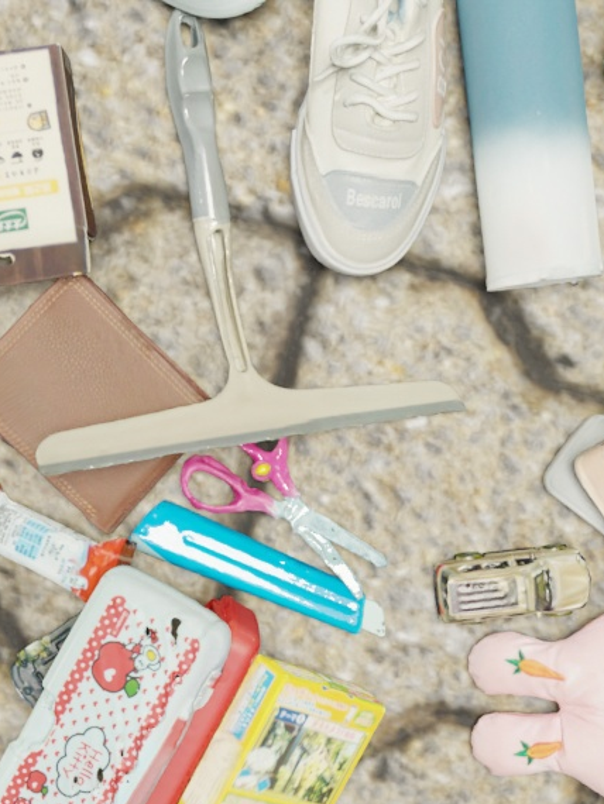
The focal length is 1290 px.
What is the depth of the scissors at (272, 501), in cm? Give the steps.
Edges: (189, 456), (386, 564)
Actual size across the view ≈ 12.9 cm
Apparent size = sqrt((386 - 189)^2 + (564 - 456)^2) = 225 px
Distance from the camera = focal length * actual size / apparent size = 1290 * 12.9 / 225 = 74.0 cm
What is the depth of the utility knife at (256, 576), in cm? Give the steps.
Edges: (140, 520), (383, 618)
Actual size across the view ≈ 15.2 cm
Apparent size = sqrt((383 - 140)^2 + (618 - 520)^2) = 262 px
Distance from the camera = focal length * actual size / apparent size = 1290 * 15.2 / 262 = 74.8 cm
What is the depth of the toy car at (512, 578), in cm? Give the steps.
Edges: (435, 591), (591, 577)
Actual size across the view ≈ 9.0 cm
Apparent size = sqrt((591 - 435)^2 + (591 - 577)^2) = 157 px
Distance from the camera = focal length * actual size / apparent size = 1290 * 9.0 / 157 = 73.9 cm
